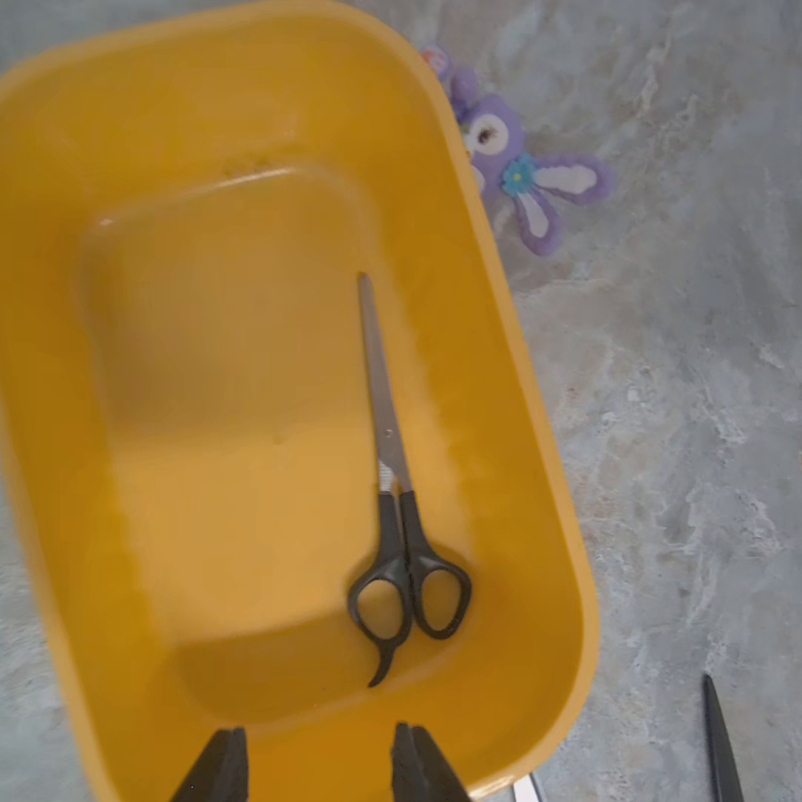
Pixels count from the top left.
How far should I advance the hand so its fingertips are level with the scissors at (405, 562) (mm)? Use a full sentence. Depth-wise, along the approach, the scissors at (405, 562) lies in front of the fingers by 100 mm.
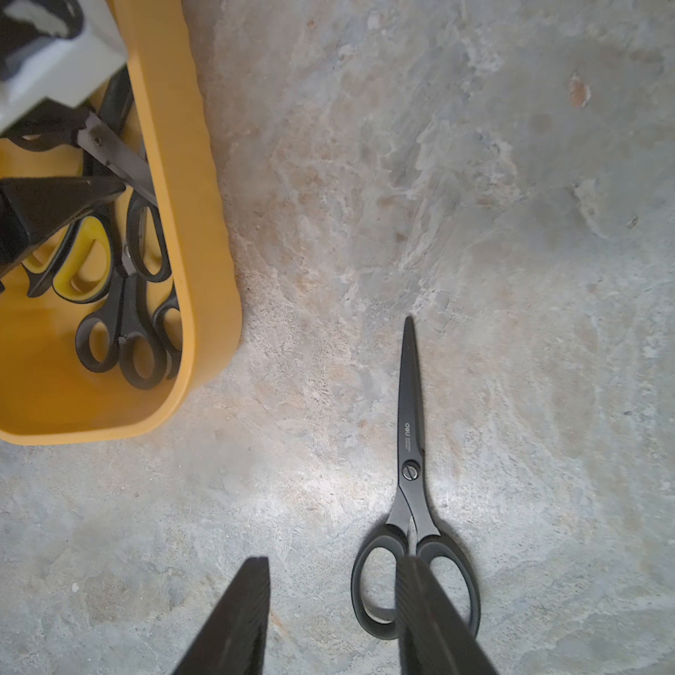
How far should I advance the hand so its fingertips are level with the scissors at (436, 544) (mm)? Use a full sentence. Depth-wise, along the approach, the scissors at (436, 544) lies in front of the fingers by 79 mm.
